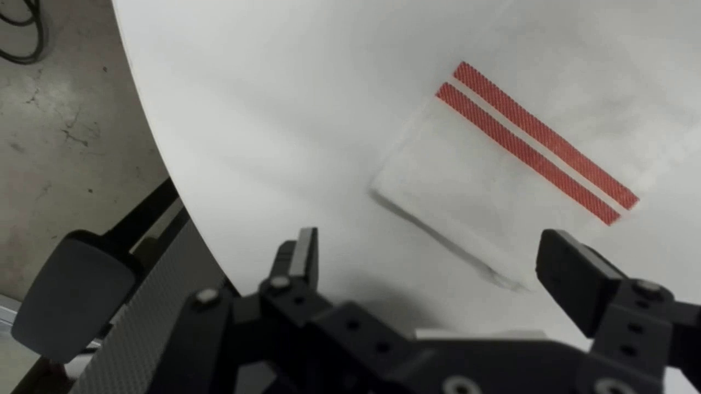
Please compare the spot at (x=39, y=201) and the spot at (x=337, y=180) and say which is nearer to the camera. spot at (x=337, y=180)
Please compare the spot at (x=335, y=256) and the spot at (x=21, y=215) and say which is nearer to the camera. spot at (x=335, y=256)
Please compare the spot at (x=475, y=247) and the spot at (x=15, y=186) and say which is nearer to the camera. spot at (x=475, y=247)
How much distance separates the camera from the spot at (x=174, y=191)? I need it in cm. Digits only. 64.8
